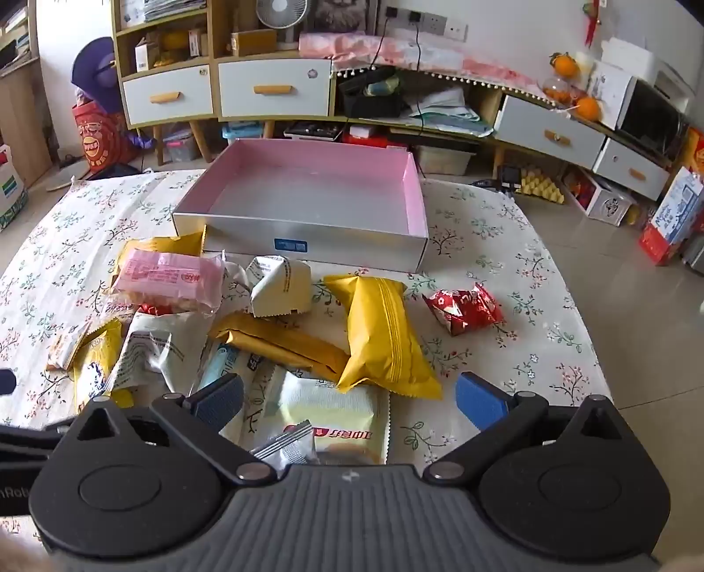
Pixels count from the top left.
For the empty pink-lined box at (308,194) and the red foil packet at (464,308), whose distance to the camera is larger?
empty pink-lined box

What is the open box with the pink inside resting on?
It is resting on the table covered with a patterned cloth.

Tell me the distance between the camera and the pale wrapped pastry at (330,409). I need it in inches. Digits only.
8.0

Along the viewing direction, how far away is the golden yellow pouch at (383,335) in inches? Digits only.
8.4

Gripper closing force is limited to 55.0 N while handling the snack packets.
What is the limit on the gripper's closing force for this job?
The gripper's closing force is limited to 55.0 N.

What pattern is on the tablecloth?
Small flowers and leafy sprigs on white

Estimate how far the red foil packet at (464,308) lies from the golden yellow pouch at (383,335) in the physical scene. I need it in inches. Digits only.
3.4

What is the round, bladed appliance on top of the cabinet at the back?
A small electric fan

